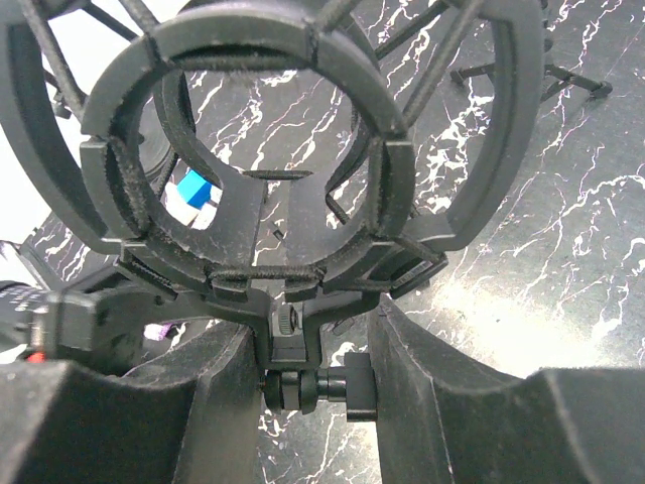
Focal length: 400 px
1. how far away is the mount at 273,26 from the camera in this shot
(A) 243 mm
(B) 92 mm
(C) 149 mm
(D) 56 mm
(D)
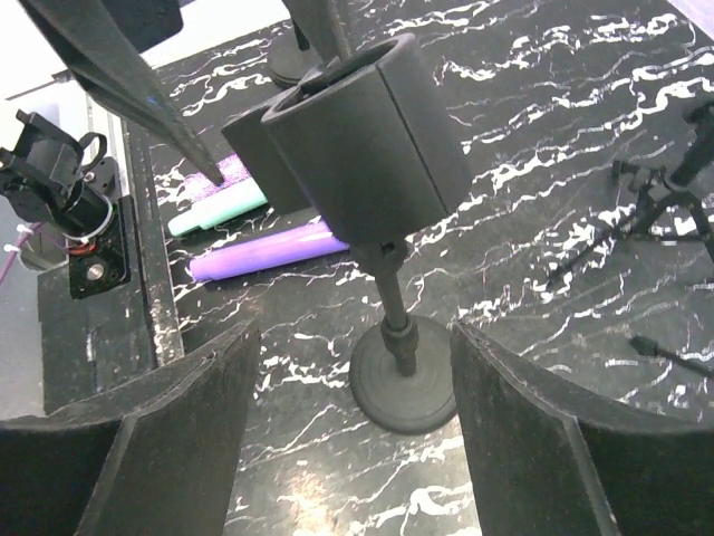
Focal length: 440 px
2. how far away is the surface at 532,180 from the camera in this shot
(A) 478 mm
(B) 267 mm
(A)
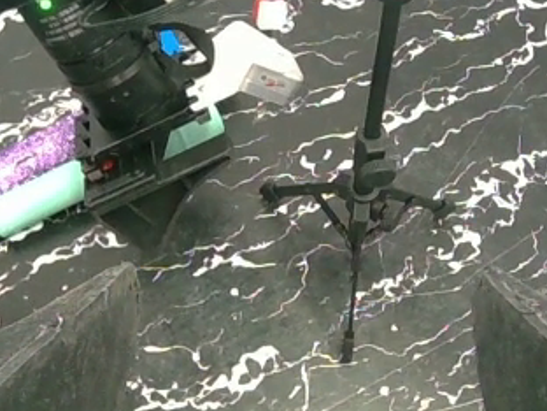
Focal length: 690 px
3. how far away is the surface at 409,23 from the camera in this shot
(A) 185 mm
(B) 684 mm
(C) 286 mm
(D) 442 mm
(B)
